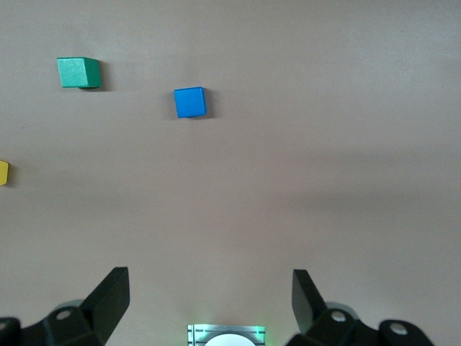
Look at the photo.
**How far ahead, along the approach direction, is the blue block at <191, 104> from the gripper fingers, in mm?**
Roughly 353 millimetres.

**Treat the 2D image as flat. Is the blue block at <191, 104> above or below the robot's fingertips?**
The blue block at <191, 104> appears above the robot's fingertips in the 2D image.

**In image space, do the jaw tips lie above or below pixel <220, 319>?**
The jaw tips appear above pixel <220, 319> in the picture.

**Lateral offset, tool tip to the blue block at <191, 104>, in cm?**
Approximately 5.9 centimetres to the left.

